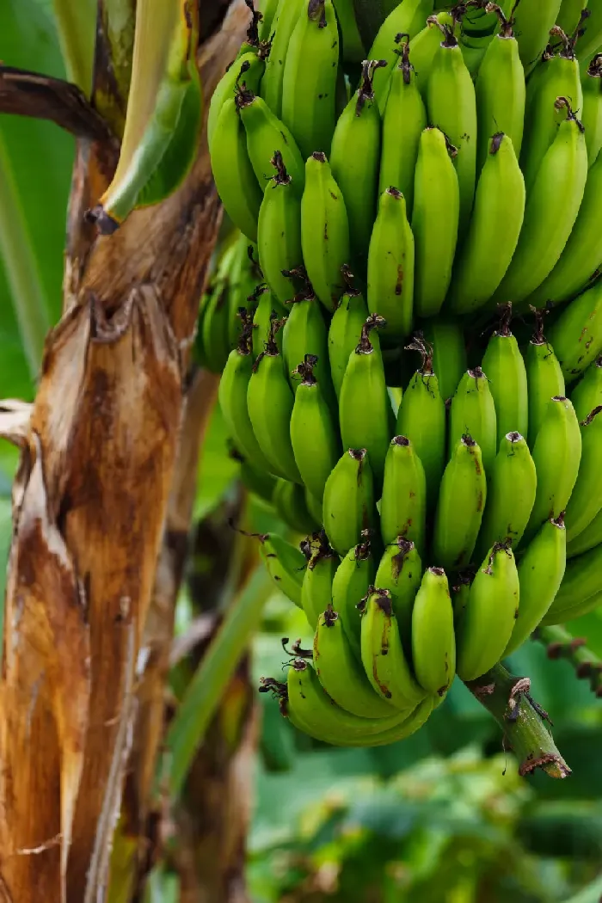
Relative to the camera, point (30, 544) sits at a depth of 116.1 cm.
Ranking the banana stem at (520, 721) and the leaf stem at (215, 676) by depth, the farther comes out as the leaf stem.
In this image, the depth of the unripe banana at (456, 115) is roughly 90.8 cm.
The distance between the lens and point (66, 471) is 115.2 cm.
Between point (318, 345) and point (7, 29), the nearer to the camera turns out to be point (318, 345).
